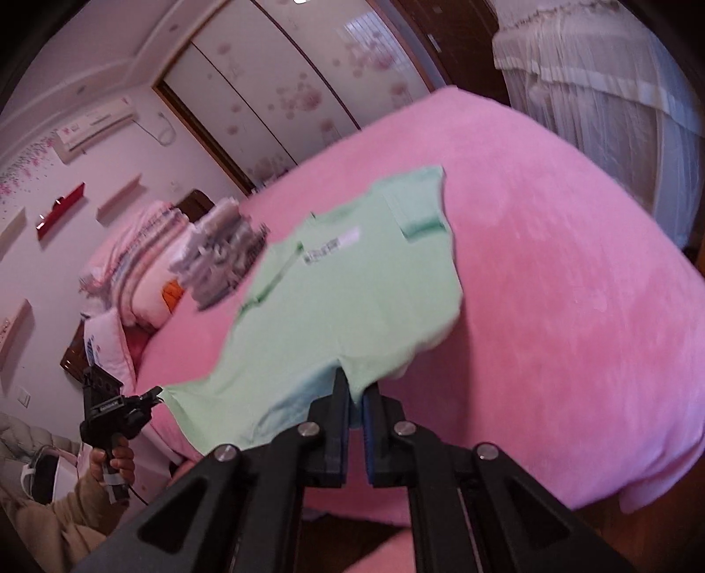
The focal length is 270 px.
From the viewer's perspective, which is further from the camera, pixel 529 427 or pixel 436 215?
pixel 436 215

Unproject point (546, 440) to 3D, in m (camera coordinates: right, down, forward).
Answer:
(0.132, 0.093, 0.133)

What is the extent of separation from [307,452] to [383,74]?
2.361 meters

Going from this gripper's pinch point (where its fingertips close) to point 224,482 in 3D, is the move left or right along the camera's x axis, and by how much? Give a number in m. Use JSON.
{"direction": "left", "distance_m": 0.035}

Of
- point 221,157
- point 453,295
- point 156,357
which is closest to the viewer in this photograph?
point 453,295

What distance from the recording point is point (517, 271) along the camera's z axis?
0.737 feet

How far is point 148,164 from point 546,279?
268.1cm

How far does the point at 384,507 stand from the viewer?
6.42 inches

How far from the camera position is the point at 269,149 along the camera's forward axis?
219.4cm

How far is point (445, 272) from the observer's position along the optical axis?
0.282 metres

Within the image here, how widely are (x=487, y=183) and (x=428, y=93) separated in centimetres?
198.5

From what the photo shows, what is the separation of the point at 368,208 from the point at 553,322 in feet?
1.313

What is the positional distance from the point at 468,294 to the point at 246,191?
9.442 feet

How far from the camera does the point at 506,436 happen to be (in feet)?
0.504

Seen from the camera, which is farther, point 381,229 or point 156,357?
point 156,357

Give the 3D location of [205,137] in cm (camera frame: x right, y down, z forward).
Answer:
(-154.0, -173.5, 208.9)

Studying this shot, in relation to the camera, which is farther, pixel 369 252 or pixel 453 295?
pixel 369 252

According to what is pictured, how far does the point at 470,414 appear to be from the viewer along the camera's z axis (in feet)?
0.591

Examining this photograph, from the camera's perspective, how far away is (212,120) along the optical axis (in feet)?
6.460

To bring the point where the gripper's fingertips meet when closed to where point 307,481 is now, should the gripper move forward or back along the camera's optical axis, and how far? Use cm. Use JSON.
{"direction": "back", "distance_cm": 6.4}

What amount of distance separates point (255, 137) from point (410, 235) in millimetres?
2516

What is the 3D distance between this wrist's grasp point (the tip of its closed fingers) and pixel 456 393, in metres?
0.111

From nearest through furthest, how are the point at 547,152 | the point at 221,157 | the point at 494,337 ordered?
1. the point at 494,337
2. the point at 547,152
3. the point at 221,157

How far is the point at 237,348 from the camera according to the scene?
44.3 centimetres

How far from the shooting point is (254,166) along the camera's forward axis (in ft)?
7.736

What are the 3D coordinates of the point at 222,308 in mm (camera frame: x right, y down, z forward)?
(-346, 9, 650)

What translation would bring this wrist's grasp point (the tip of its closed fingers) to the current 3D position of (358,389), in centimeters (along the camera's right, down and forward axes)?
(0.1, -0.3, -2.5)
